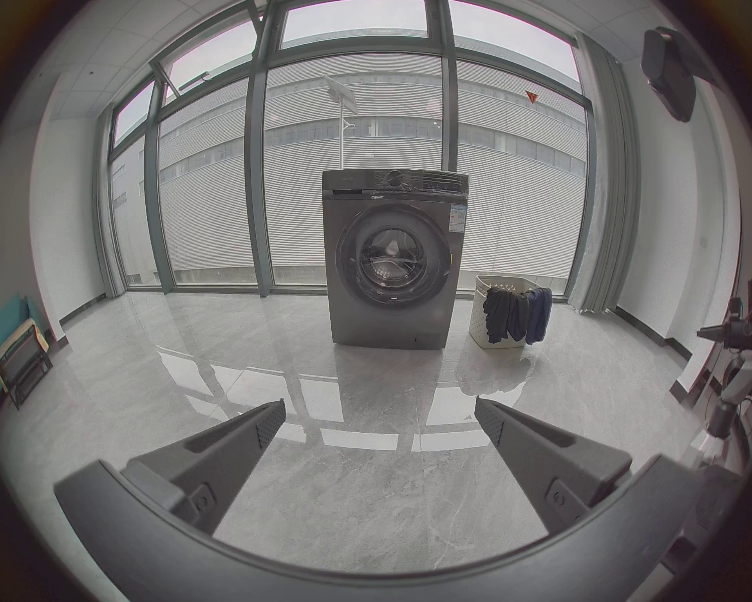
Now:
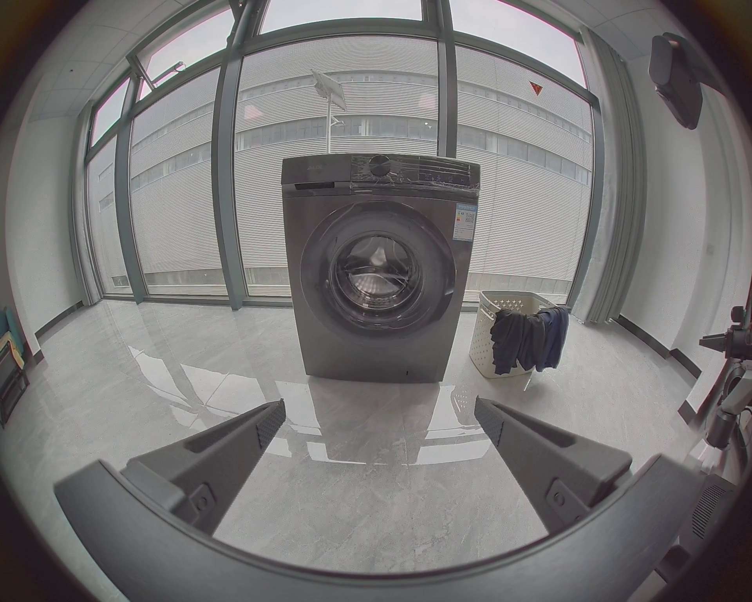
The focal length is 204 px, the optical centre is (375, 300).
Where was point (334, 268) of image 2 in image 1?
[359, 256]
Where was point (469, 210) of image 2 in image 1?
[460, 209]
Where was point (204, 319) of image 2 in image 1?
[235, 305]
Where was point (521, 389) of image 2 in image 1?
[514, 360]
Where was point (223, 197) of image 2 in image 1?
[254, 198]
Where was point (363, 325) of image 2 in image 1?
[381, 300]
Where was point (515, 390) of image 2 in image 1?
[508, 358]
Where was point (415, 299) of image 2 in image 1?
[421, 278]
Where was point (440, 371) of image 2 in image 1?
[442, 339]
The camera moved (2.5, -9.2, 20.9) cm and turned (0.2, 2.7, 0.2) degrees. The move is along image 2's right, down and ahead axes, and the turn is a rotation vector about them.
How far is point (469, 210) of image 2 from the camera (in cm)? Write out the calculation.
Same point in image 1: (460, 209)
Lens distortion: too large to triangulate
Estimated depth ≈ 53.3 cm
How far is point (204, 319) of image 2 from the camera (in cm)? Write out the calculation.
Same point in image 1: (235, 305)
Lens distortion: too large to triangulate
Estimated depth ≈ 123.1 cm
